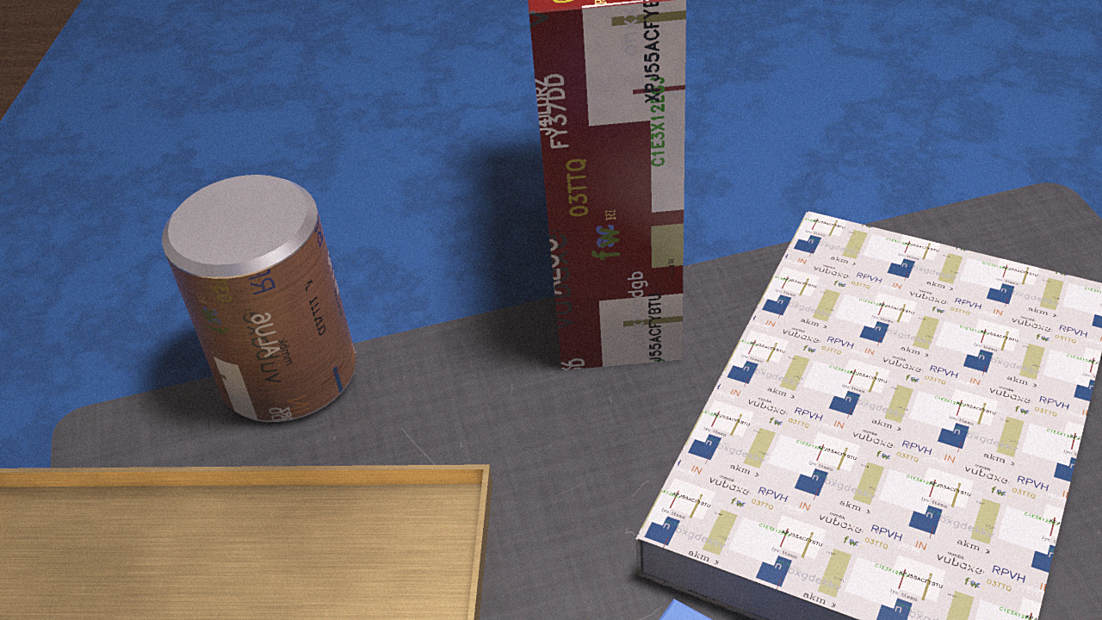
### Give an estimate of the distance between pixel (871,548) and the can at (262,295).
295 mm

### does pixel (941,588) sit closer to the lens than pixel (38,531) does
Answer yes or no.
Yes

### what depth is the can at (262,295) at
557 mm

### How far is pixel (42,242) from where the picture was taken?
743 mm

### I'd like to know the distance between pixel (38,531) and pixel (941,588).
417 mm

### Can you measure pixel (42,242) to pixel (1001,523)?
574 mm

